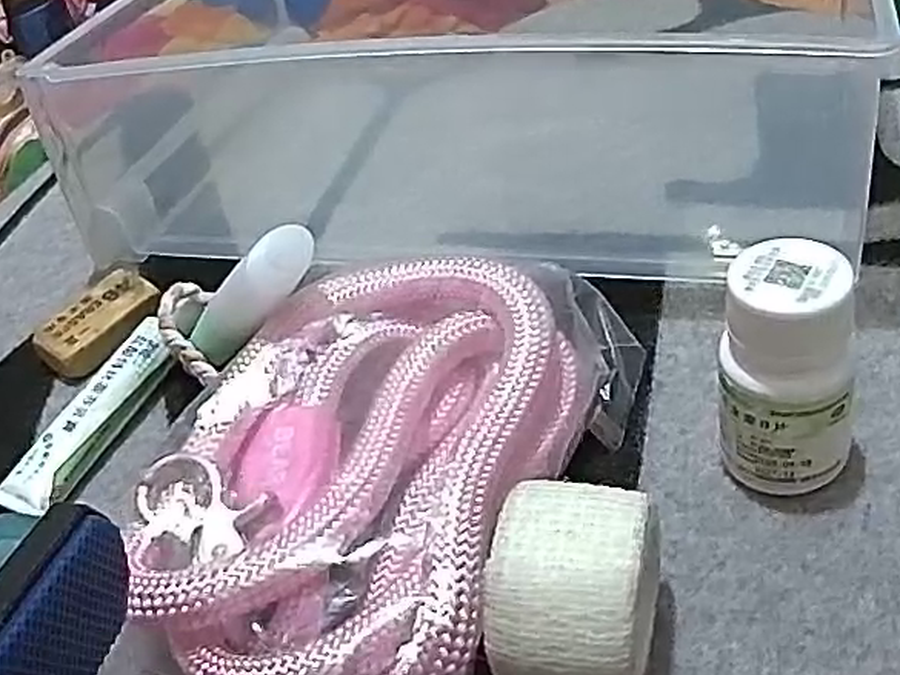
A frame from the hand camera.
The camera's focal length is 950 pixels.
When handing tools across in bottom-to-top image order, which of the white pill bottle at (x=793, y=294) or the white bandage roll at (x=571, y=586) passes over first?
the white bandage roll
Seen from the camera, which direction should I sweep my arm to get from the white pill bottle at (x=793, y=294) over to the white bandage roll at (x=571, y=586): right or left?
left
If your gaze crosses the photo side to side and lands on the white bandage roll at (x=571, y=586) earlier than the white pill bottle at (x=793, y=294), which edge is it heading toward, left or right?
right
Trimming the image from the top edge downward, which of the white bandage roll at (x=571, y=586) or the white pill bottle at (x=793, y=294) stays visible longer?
the white bandage roll
